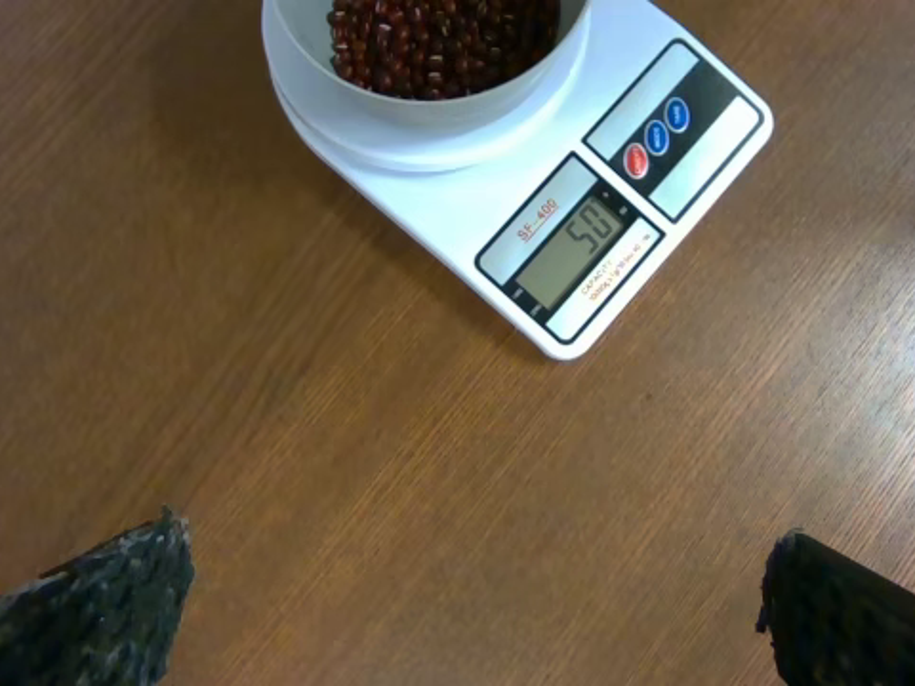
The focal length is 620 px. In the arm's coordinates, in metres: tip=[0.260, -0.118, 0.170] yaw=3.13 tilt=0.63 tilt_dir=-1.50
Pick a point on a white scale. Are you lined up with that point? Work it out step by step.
White scale: pixel (576, 191)
Spot straight below the gripper: (506, 489)
Offset right in the picture ≈ 0.030 m
Offset up in the picture ≈ 0.131 m
Picture right, in the arm's axes = (cos(yaw), sin(yaw)) = (cos(3.13), sin(3.13)) = (-1.000, 0.012)
Picture up, in the arm's axes = (-sin(yaw), cos(yaw)) = (-0.012, -1.000)
Move = offset right × picture right + offset up × picture up = 0.030 × (-1.000, 0.012) + 0.131 × (-0.012, -1.000) = (-0.032, -0.131) m
Goal = tip + move = (0.260, -0.118) + (-0.032, -0.131) = (0.228, -0.249) m
Length of the move = √((-0.032)² + (-0.131)²) = 0.135 m
Lined up (within 0.02 m)? 0.135 ≥ 0.02, so no
